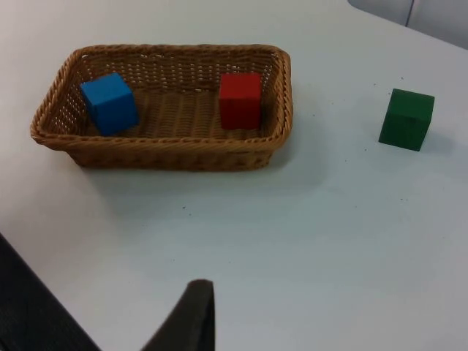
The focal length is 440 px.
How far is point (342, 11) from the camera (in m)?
0.783
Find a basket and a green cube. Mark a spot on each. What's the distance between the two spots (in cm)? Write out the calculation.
Basket: pixel (168, 149), depth ≈ 47.9 cm
Green cube: pixel (407, 118), depth ≈ 52.5 cm
Offset in the image plane ≈ 27.6 cm
Depth offset = 52.5 − 47.9 = 4.6 cm
Straight-line distance = √(offset in the image plane² + depth offset²) = √(27.6² + 4.6²) = 28.0 cm
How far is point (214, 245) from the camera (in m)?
0.466
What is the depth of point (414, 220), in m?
0.484
